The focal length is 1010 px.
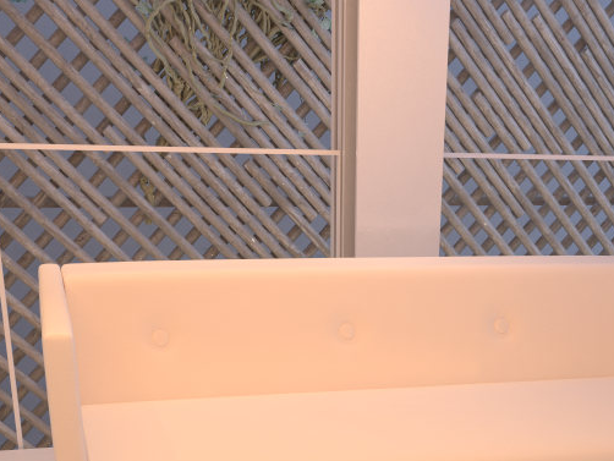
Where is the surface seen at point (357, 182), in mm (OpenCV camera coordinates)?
(84, -71, 1747)

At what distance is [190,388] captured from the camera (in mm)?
1283

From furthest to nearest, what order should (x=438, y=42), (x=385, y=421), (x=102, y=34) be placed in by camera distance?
1. (x=102, y=34)
2. (x=438, y=42)
3. (x=385, y=421)

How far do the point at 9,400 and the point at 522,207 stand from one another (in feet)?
6.08

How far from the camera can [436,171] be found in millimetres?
1777

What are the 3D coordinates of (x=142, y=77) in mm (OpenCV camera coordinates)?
(-471, -410, 3255)

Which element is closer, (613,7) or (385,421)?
(385,421)

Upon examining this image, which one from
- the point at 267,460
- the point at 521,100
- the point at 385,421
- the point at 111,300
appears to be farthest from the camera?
the point at 521,100

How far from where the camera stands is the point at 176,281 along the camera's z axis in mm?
1314

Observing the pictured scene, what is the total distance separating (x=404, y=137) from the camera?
1758mm

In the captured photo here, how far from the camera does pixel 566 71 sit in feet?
12.1

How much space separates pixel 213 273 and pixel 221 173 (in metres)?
1.97

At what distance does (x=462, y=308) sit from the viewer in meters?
1.39

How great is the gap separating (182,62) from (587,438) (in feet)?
7.68

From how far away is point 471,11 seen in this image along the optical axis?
3539 millimetres

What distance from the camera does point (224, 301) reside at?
1.32 m

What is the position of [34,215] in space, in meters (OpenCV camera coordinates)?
(-0.78, -0.02, 3.11)

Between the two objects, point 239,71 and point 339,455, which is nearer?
point 339,455

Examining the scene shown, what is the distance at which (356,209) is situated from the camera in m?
1.75

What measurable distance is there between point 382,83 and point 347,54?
0.10 metres

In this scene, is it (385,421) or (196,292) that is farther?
(196,292)

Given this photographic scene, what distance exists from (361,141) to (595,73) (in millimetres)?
2208

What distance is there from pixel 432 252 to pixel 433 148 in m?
0.17
